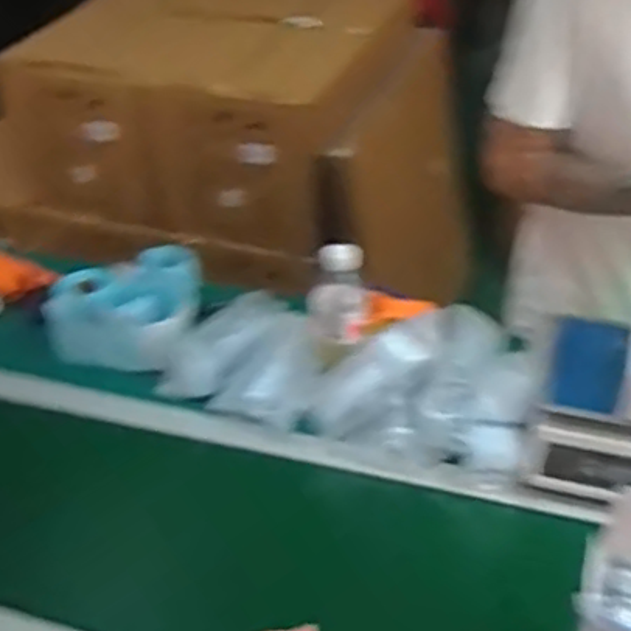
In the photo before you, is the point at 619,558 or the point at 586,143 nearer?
the point at 619,558

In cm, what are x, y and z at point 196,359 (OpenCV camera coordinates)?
(-16.8, 6.3, 121.8)

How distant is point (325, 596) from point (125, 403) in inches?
16.05

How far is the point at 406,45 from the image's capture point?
6.673 ft

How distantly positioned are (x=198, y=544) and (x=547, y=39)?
2.731ft

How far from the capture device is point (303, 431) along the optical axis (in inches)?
43.91

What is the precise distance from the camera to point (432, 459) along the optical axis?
1.066 meters

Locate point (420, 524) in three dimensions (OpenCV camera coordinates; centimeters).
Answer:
(15.2, 30.3, 124.3)

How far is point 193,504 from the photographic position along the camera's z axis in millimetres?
1262

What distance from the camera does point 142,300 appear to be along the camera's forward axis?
1261mm

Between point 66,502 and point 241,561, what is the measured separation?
271 mm

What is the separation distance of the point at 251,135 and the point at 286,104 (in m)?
0.097

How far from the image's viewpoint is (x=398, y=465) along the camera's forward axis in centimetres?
107.2

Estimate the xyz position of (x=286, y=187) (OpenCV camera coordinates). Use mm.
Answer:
(-65, -285, 1948)

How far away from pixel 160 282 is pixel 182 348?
0.367ft

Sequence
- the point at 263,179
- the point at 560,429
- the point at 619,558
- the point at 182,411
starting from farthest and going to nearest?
the point at 263,179, the point at 182,411, the point at 560,429, the point at 619,558

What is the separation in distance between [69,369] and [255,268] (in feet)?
2.691

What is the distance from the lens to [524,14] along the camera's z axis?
1058mm

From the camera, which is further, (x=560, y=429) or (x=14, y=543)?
(x=14, y=543)

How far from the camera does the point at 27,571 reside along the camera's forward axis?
4.013 ft

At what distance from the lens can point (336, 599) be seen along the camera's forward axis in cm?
125.0

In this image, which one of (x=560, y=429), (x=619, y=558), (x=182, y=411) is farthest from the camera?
(x=182, y=411)

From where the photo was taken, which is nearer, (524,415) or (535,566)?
(524,415)
